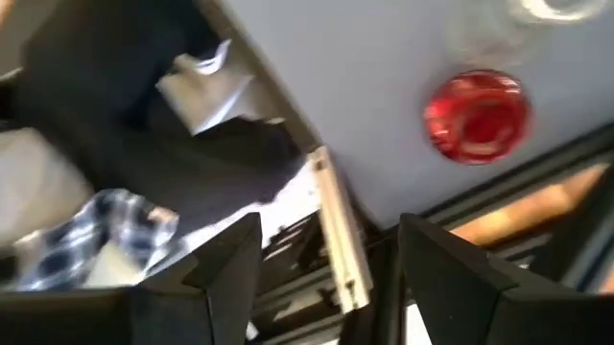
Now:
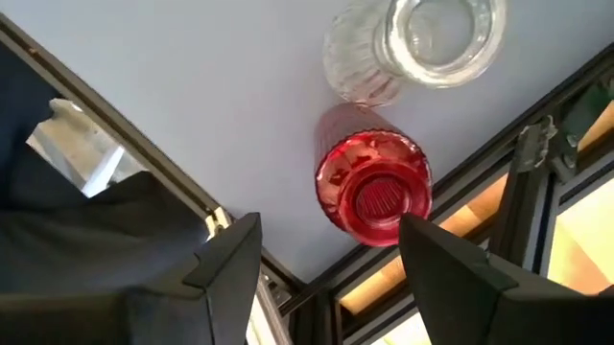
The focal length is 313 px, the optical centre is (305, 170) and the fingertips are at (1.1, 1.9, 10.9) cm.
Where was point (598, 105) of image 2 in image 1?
out of view
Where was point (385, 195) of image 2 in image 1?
[485, 125]
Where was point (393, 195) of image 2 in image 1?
[493, 125]
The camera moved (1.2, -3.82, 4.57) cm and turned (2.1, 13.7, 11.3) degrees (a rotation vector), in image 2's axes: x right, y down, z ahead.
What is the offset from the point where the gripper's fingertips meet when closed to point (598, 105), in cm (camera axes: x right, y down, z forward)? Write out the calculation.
Same point in image 1: out of view, so can't triangulate
Depth by eye ≈ 19.5 cm
Right of the camera ≈ 18.4 cm
Down from the camera ≈ -4.1 cm
Offset = (right, down, depth) - fingertips = (18.4, -4.1, 19.5) - (1.1, 1.9, 10.9) = (17.3, -6.0, 8.6) cm
If I closed now, would that point be between the fingertips? no
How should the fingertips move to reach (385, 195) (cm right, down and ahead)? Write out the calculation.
Same point in image 1: (485, 125)
Lens distortion: small
Corrected for the turn = (485, 125) rotated by (-2.1, -13.7, -11.3) degrees = (386, 116)
Disparity in y = 116 - 195 = -79 px
Pixels from centre = 116 - 170 = -54 px
Depth = (focal length * move down - pixels from centre * move ahead) / disparity = (313 * (-3.82) - (-54) * 4.57) / (-79) = (-1195.66 - (-246.78)) / (-79) = -948.88 / (-79) = 12.0 cm
Right of the camera = (x - centre x) * depth / focal length = (385 - 305) * 12.0 / 313 = 3.1 cm
Down from the camera = (y - centre y) * depth / focal length = (195 - 170) * 12.0 / 313 = 1.0 cm
Offset = (right, down, depth) - fingertips = (3.1, 1.0, 12.0) - (1.1, 1.9, 10.9) = (2.0, -0.9, 1.1) cm
If I closed now, would that point be between the fingertips? maybe
